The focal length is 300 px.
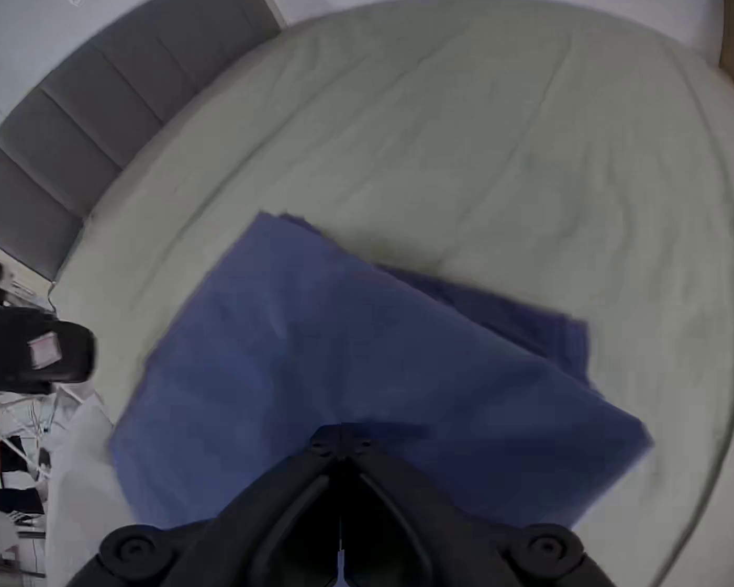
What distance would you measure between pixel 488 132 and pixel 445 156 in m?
0.047

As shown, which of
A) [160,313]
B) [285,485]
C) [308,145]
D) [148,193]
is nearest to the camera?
[285,485]

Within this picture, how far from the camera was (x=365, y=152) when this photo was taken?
0.744 feet

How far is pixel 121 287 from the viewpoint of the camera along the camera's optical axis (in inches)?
9.81

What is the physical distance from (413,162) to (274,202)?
11.4cm

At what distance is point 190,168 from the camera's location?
31.9 cm

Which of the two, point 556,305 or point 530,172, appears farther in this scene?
point 530,172

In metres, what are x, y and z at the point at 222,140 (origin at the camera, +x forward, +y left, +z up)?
(0.328, 0.185, 0.205)

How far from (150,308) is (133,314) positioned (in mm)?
28

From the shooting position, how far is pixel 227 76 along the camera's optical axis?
54.5 centimetres

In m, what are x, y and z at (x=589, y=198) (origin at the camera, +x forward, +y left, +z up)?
(0.155, -0.147, 0.063)

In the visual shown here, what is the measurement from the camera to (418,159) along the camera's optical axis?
8.13 inches

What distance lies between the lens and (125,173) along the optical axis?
0.461 meters

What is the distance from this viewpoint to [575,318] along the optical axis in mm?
129

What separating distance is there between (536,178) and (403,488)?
0.645ft

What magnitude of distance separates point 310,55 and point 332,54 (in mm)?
60

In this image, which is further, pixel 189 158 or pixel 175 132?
pixel 175 132

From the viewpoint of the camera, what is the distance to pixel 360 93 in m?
0.281

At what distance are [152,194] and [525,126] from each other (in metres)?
0.449

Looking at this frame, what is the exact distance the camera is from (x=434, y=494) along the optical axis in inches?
2.51

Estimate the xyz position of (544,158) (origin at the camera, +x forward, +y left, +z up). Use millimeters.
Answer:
(178, -130, 97)

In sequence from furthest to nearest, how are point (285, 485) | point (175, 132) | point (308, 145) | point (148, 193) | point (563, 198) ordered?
point (175, 132)
point (148, 193)
point (308, 145)
point (563, 198)
point (285, 485)
